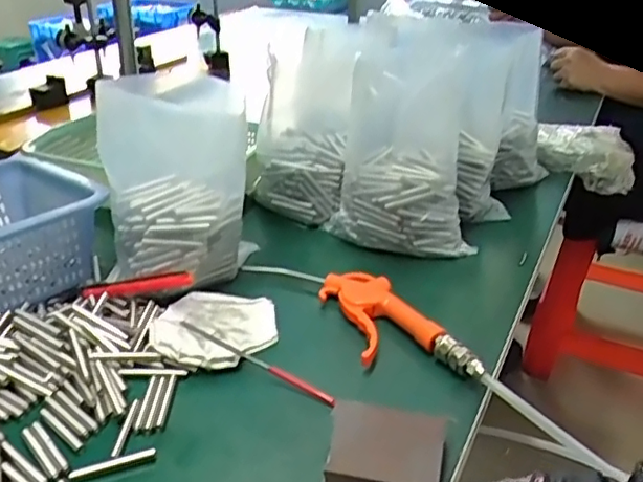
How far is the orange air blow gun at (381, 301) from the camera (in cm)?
56.7
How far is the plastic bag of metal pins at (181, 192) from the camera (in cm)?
61.1
